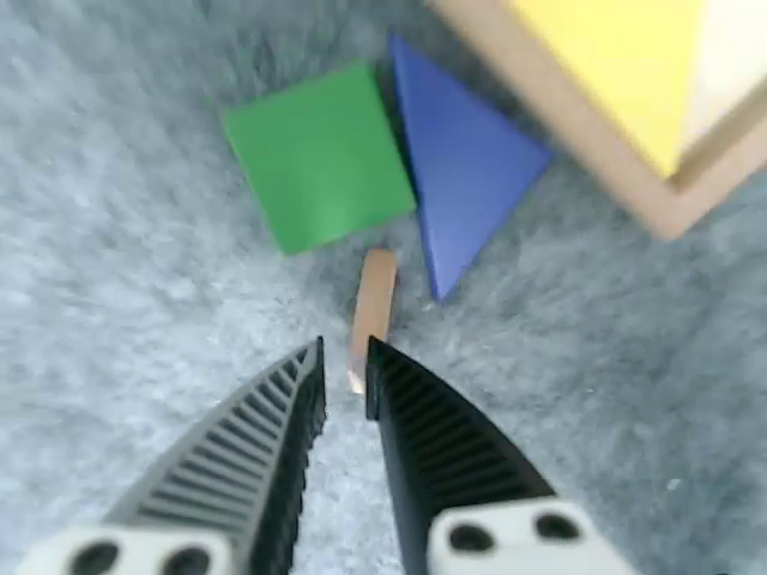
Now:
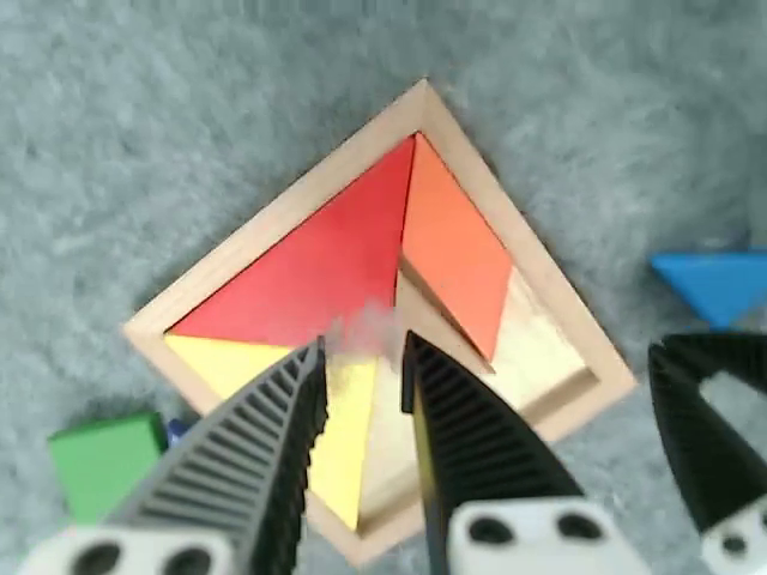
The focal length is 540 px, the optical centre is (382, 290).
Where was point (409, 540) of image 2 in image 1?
[720, 202]
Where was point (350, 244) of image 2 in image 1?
out of view
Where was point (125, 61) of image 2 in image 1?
out of view
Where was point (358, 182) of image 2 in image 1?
out of view
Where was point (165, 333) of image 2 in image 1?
out of view
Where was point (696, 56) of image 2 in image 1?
out of view
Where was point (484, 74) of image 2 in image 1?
out of view
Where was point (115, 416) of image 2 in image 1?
[299, 76]
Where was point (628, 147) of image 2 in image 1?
out of view
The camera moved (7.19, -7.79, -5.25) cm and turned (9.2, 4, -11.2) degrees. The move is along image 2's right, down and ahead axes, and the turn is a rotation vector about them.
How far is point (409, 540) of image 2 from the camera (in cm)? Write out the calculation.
Match in image 1: (720, 202)
Lens distortion: small
Corrected for the turn = (720, 202) rotated by (-9.2, -4, 11.2) degrees = (671, 351)
Parallax in x = 671 - 409 = 262 px
Pixels from centre = 671 - 382 = 289 px
Depth = (focal length * move right - pixels from centre * move ahead) / parallax = (540 * 7.19 - 289 * (-5.25)) / 262 = (3882.6 - (-1517.25)) / 262 = 5399.85 / 262 = 20.6 cm
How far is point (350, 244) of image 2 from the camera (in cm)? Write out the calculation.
Match in image 1: out of view, so can't triangulate
Estimated depth: about 16.2 cm
